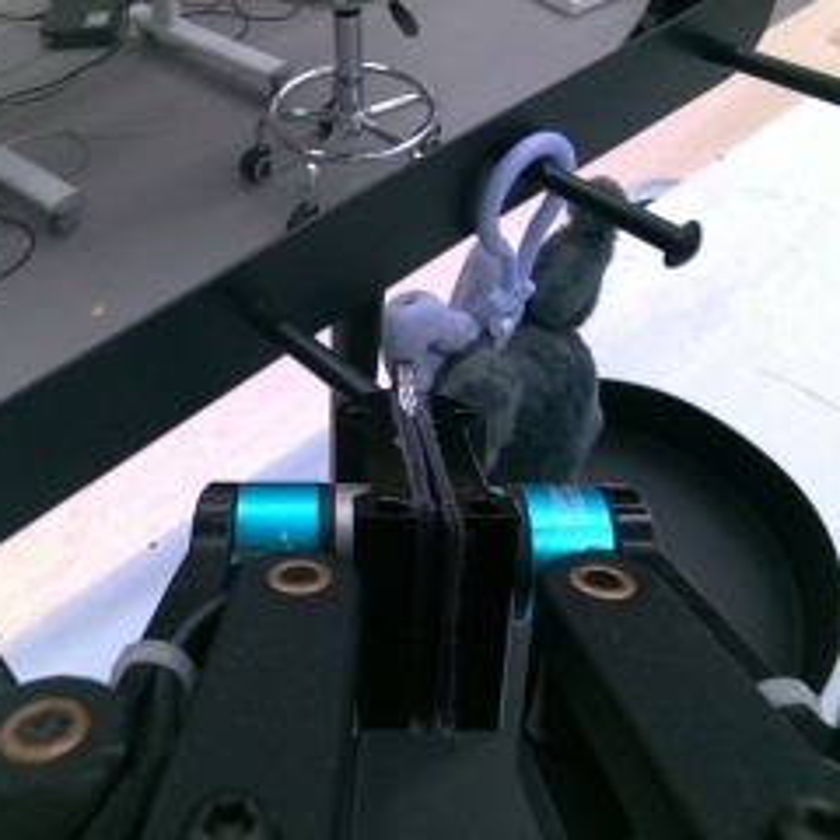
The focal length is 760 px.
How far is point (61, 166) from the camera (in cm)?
160.6
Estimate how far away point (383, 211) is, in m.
0.14
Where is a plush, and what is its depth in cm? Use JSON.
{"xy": [526, 379], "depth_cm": 18.5}
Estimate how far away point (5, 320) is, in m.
1.33
